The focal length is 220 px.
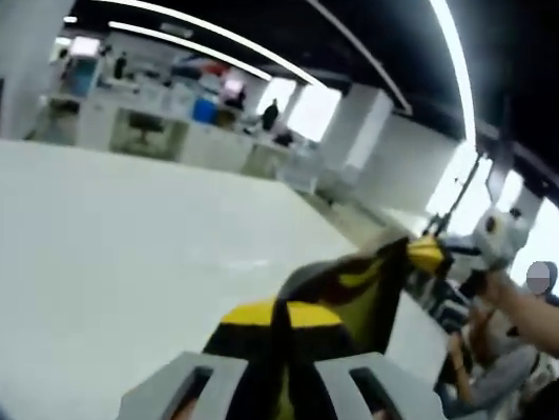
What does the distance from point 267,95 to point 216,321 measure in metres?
7.71

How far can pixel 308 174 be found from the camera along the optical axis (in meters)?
2.59

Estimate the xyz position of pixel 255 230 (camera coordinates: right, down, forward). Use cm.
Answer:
(-7.6, 6.4, 71.8)

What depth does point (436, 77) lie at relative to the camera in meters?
2.50

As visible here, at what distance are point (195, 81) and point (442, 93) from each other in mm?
5774

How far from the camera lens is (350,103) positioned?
4.15 meters

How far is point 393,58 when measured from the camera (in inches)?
107.84

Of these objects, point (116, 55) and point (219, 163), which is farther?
point (116, 55)

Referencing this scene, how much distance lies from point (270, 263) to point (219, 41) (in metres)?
6.43

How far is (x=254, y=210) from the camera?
0.84 metres

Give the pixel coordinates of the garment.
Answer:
[359, 292]

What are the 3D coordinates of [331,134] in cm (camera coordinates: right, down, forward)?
(111.3, -161.3, 450.3)

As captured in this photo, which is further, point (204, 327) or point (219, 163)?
point (219, 163)

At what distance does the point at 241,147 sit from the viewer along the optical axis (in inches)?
95.37

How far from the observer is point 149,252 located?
1.381 feet

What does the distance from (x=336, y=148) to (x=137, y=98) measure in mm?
3743

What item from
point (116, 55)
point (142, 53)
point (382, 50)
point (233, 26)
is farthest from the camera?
point (142, 53)

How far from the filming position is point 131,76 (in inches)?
141.77

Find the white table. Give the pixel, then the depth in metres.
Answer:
(91, 265), 0.302 metres
